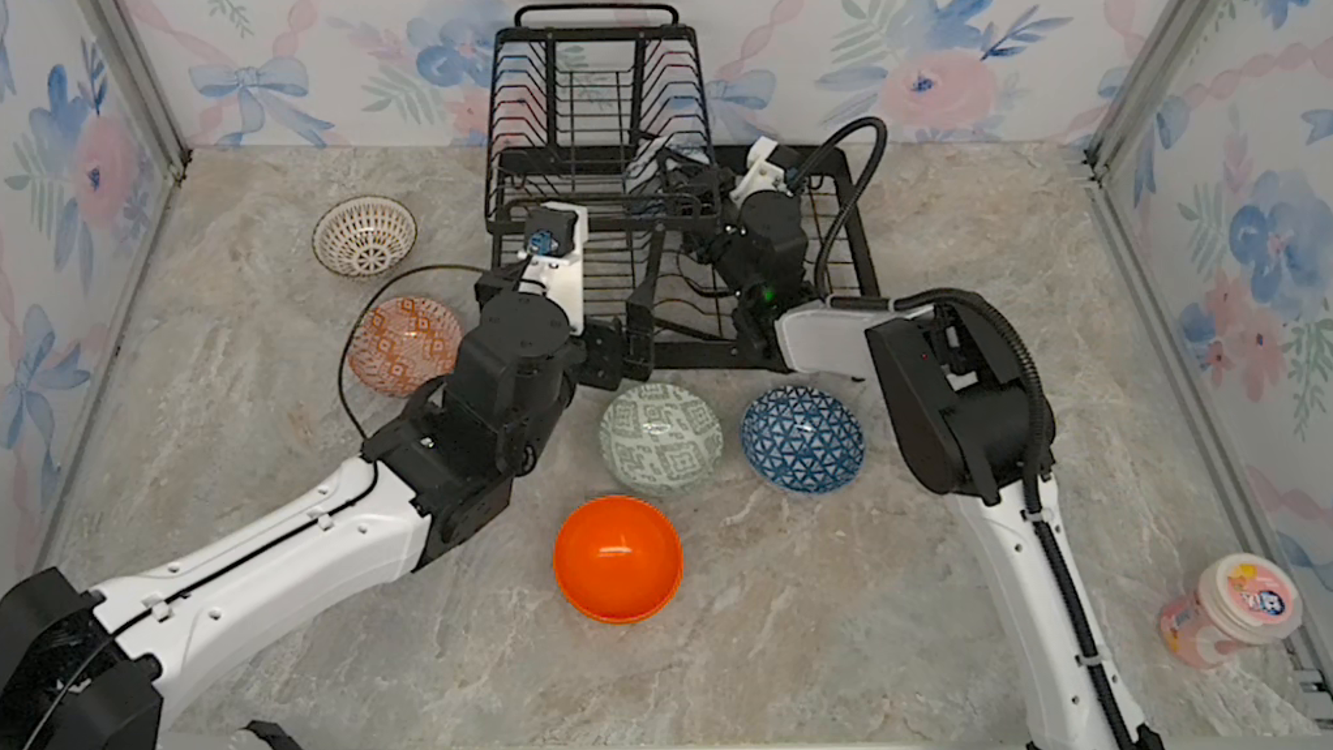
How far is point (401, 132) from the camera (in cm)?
122.7
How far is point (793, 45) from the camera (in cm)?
113.6
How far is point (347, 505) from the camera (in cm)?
54.6
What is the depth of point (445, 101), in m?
1.195
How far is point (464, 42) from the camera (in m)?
1.142
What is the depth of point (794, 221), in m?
0.889
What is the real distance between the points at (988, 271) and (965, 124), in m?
0.222
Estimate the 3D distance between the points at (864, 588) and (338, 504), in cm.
54.8
